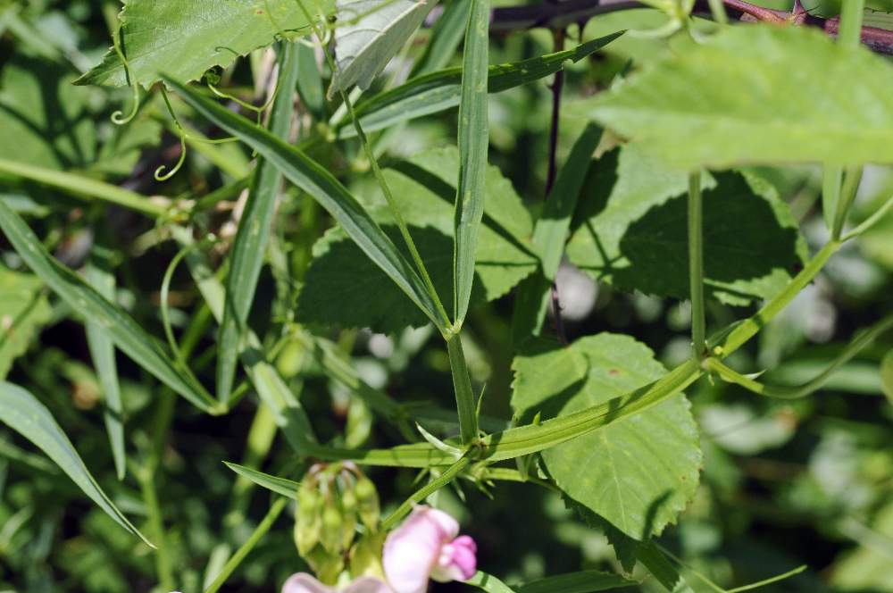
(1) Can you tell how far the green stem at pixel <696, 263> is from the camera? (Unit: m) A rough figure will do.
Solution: About 0.27 meters.
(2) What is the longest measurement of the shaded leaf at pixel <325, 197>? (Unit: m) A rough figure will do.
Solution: About 0.08 meters.
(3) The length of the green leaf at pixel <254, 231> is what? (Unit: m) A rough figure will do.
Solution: About 0.09 meters.
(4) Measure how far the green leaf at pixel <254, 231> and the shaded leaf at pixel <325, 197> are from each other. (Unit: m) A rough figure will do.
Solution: About 0.06 meters.
